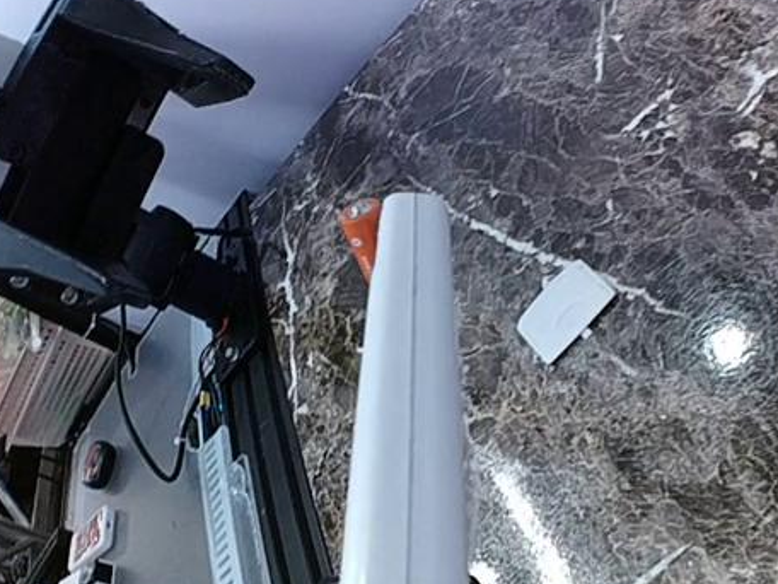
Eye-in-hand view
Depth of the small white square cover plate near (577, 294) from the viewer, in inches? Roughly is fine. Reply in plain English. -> Seen from the camera, the small white square cover plate near (577, 294) lies at a depth of 11 in.
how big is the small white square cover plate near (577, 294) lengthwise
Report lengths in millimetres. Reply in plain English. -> The true length of the small white square cover plate near (577, 294), not its pixel size, is 49 mm.
